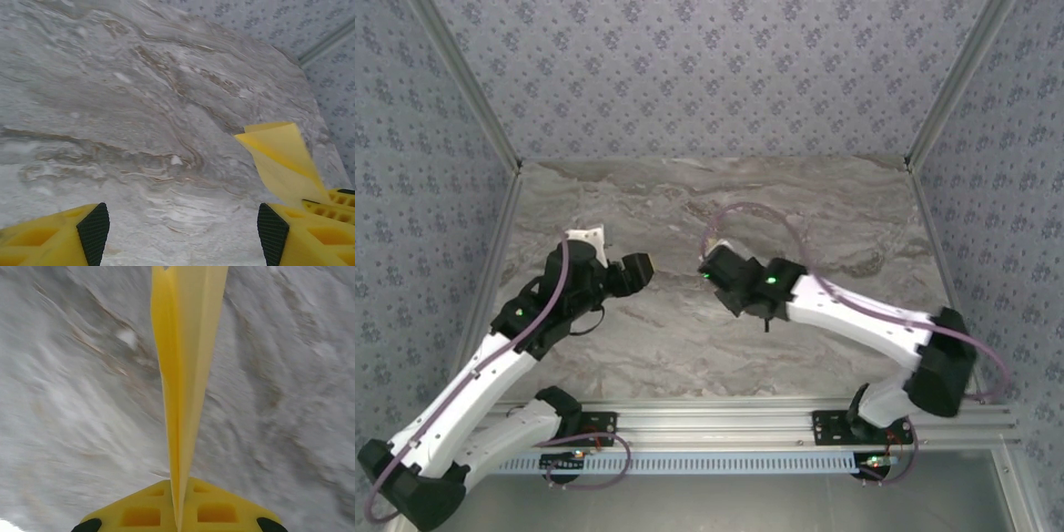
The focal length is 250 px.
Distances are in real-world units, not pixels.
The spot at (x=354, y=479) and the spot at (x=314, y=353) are 0.192m apart.
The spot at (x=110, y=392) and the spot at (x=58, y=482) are 0.096m apart.
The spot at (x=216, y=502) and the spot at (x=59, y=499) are 0.204m apart.
